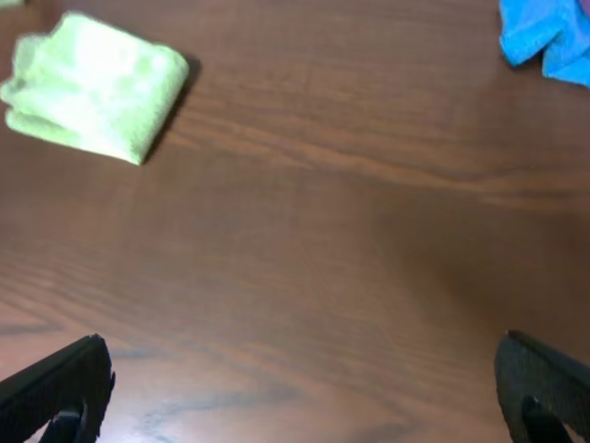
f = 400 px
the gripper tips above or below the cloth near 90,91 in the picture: Below.
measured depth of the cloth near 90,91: 35.7 centimeters.
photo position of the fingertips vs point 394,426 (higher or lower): Higher.
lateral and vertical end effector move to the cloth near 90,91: 18.6 centimeters left / 2.8 centimeters up.
